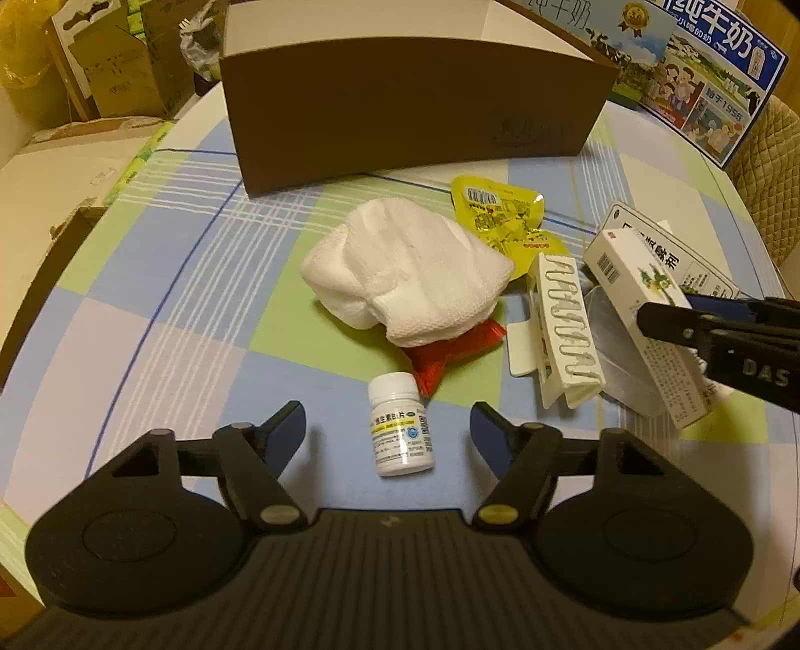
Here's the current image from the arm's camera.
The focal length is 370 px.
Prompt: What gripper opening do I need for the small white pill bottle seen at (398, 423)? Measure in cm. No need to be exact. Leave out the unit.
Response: 3

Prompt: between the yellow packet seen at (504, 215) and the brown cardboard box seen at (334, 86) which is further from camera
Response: yellow packet

